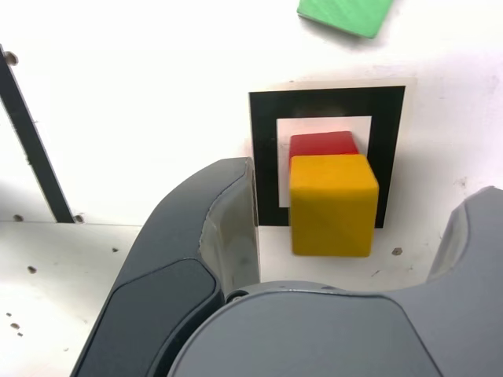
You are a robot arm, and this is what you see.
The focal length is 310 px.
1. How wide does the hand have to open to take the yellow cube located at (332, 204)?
~1.6 inches.
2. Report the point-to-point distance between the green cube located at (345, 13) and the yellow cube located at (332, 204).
~3.5 inches.
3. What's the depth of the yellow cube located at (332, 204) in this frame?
~5.7 inches.
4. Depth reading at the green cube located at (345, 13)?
~5.5 inches.
